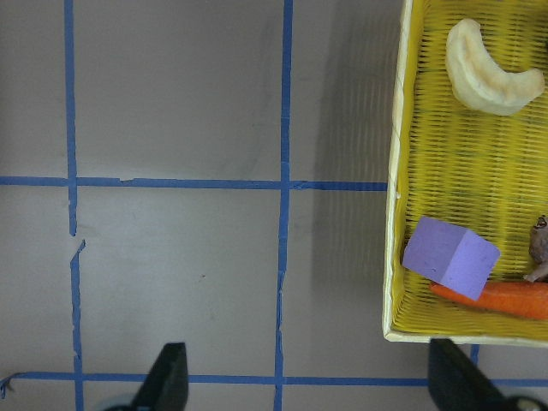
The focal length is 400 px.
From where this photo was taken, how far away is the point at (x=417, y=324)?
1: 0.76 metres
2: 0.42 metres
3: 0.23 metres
2
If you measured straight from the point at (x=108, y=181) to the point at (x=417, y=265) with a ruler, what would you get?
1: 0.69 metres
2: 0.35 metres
2
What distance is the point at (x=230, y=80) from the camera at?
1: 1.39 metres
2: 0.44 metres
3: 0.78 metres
2
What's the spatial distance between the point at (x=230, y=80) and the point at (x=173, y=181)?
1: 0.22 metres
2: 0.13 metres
2
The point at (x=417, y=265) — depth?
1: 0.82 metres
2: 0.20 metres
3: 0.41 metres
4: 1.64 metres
3
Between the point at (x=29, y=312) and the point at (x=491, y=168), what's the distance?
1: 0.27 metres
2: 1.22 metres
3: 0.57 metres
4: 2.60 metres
3
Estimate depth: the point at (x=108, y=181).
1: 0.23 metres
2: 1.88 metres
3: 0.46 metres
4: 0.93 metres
3
